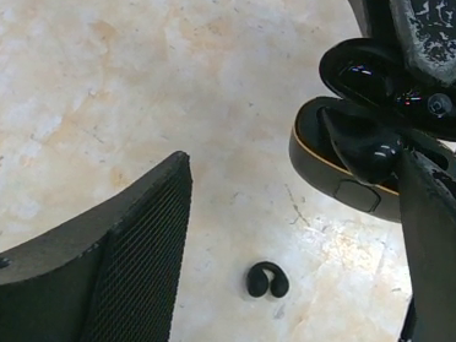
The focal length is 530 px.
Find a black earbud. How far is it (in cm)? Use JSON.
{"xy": [259, 286], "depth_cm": 32.2}
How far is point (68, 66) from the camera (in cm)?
36.6
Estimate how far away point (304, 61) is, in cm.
41.5
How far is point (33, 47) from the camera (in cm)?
36.7
